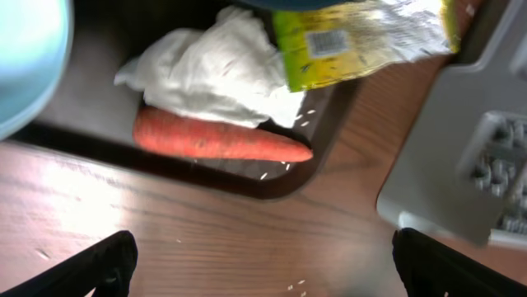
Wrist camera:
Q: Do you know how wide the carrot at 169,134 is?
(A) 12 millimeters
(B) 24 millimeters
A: (B)
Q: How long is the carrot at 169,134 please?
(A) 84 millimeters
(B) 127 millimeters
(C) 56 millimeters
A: (B)
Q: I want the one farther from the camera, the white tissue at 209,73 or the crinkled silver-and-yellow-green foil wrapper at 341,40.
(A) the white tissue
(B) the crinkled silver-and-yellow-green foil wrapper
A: (B)
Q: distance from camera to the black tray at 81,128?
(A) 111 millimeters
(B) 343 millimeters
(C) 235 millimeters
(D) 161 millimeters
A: (D)
